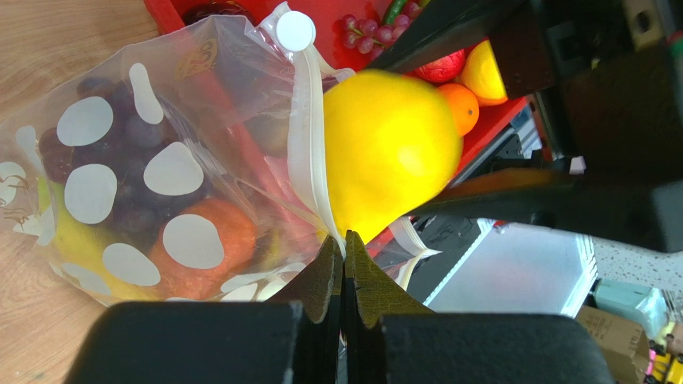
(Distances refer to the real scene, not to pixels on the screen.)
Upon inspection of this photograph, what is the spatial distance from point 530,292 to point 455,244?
1.006 feet

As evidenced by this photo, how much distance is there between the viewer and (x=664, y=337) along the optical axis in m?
3.219

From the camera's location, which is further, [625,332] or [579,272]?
[625,332]

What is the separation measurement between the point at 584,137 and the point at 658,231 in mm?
45

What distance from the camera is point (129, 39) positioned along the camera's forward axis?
283 mm

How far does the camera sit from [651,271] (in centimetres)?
233.4

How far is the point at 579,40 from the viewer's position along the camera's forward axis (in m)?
0.132

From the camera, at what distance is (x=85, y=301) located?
280 millimetres

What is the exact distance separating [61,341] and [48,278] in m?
0.053

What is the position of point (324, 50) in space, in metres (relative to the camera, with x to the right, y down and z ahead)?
(-0.024, -0.162, 0.386)

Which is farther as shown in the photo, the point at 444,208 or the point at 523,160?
the point at 523,160

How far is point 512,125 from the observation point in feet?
2.096

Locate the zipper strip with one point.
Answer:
[308,152]

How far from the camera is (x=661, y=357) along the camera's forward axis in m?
3.133

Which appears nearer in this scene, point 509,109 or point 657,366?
point 509,109

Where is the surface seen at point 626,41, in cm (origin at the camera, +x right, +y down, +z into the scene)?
(9.2, -5.1, 11.3)

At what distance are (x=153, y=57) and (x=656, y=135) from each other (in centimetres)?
20.8

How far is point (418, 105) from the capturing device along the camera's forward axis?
0.144 m
